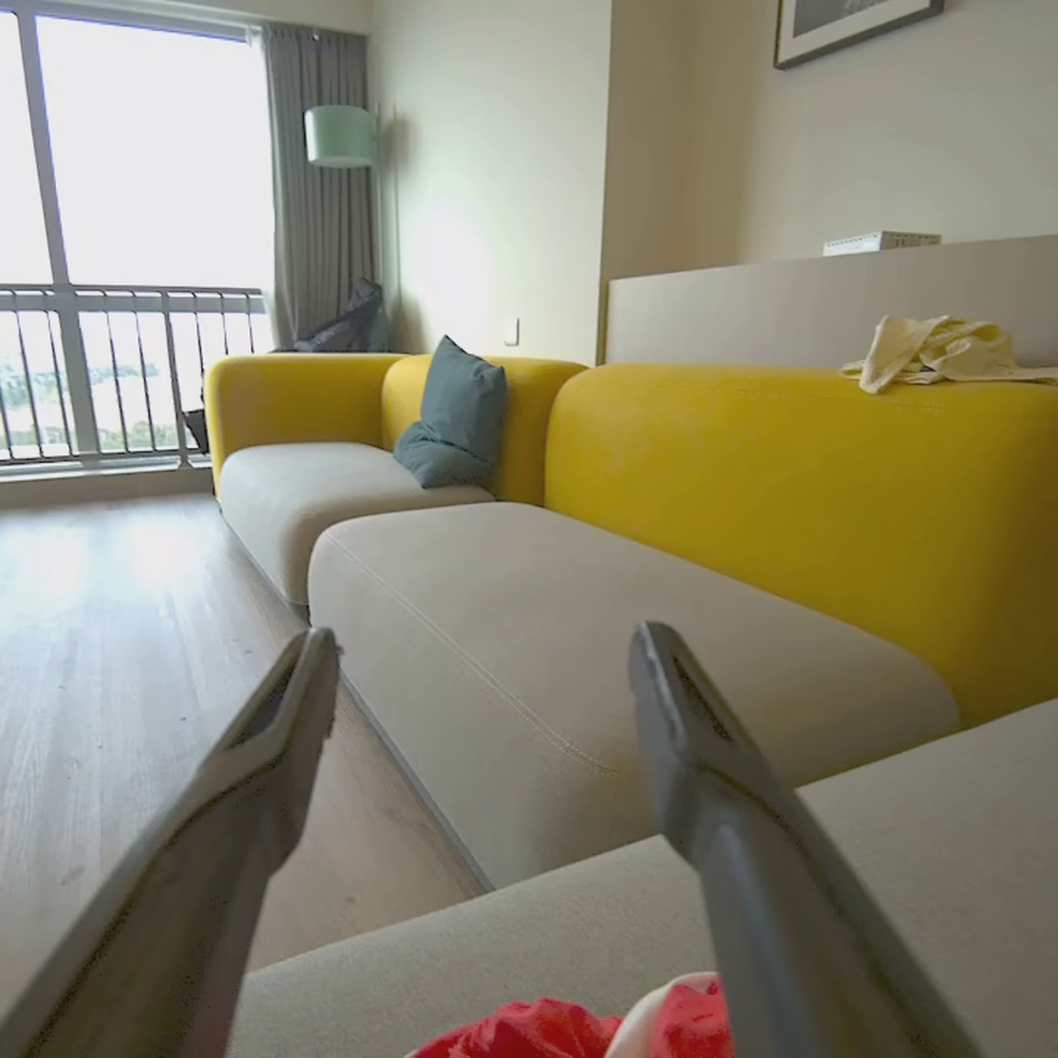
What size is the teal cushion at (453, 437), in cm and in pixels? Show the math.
Physical span ~ 33.8 cm
Opposite edges: (433, 487), (485, 361)
Span in pixels = sqrt((485 - 433)**2 + (487 - 361)**2) = 136 px
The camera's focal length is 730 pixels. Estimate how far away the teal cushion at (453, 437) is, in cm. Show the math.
Depth = focal length * physical span / span in pixels = 730 * 33.8 / 136 = 181.4 cm
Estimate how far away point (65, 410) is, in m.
3.321
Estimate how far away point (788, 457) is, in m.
1.105
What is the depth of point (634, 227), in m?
2.073
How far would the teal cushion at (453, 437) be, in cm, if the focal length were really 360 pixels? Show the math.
Depth = focal length * physical span / span in pixels = 360 * 33.8 / 136 = 89.5 cm
